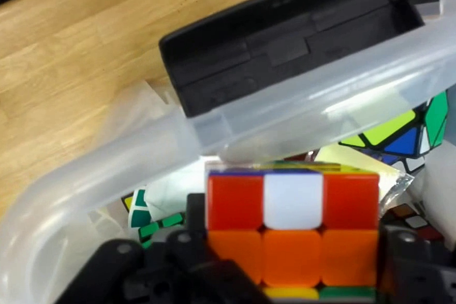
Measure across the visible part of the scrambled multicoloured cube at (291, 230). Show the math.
Actual span ~ 5.8 cm
Opposite edges: (208, 230), (378, 230)
Apparent span = 378 - 208 = 170 px
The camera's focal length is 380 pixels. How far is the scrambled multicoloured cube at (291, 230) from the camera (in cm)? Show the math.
Depth = focal length * actual span / apparent span = 380 * 5.8 / 170 = 13.0 cm
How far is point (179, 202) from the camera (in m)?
0.294
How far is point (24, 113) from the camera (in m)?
0.374
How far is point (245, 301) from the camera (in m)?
0.087
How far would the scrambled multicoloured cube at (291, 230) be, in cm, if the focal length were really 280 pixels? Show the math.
Depth = focal length * actual span / apparent span = 280 * 5.8 / 170 = 9.6 cm
